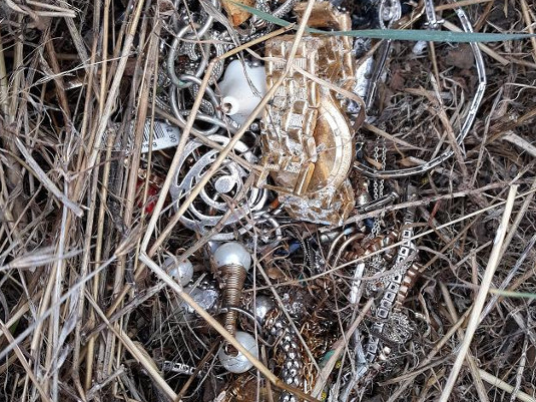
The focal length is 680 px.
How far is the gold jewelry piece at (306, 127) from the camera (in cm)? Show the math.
Endpoints: (306, 3), (303, 220)
True size: about 7.7 cm
Apparent size = sqrt((306 - 303)^2 + (220 - 3)^2) = 217 px
Depth = focal length * true size / apparent size = 680 * 7.7 / 217 = 24.1 cm
